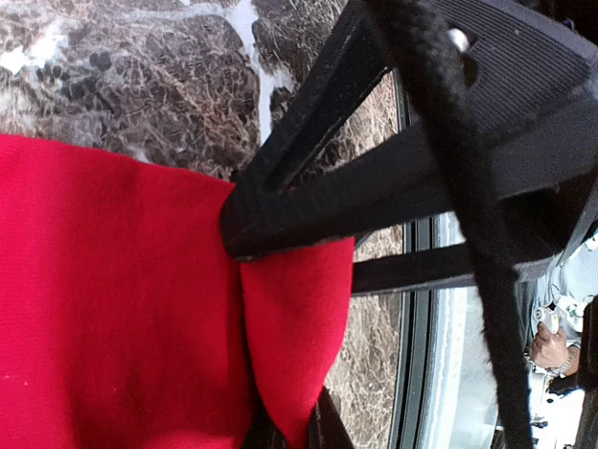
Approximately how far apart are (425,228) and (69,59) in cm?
19.8

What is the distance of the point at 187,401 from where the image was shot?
0.068 metres

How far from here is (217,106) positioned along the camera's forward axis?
0.296ft

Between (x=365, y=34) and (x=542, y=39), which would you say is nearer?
(x=542, y=39)

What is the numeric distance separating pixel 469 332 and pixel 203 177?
278 mm

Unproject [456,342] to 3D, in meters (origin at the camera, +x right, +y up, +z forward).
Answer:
(0.127, -0.095, 0.233)

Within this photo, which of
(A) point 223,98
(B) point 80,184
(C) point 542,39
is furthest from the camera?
(A) point 223,98

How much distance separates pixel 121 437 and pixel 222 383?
0.029 metres

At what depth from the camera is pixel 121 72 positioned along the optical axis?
6.8 cm

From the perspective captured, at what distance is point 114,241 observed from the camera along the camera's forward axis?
0.062 meters

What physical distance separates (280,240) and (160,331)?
34 mm

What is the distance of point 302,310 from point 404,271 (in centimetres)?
3.4

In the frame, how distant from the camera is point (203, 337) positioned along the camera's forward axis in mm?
74

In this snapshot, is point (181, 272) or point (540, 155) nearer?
point (540, 155)

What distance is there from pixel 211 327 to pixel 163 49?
7.5cm

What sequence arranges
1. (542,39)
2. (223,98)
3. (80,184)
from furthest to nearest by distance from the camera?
(223,98), (80,184), (542,39)

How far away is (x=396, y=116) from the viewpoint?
0.589 ft

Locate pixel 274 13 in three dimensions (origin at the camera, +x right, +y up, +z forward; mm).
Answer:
(-9, 82, 110)

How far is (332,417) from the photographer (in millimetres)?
69

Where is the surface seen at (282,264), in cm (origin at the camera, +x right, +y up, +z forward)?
(-0.4, -0.9, 7.8)

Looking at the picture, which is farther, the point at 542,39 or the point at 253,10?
the point at 253,10

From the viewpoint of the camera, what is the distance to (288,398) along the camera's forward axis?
0.070 m

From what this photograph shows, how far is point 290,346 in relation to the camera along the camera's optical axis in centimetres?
7.3
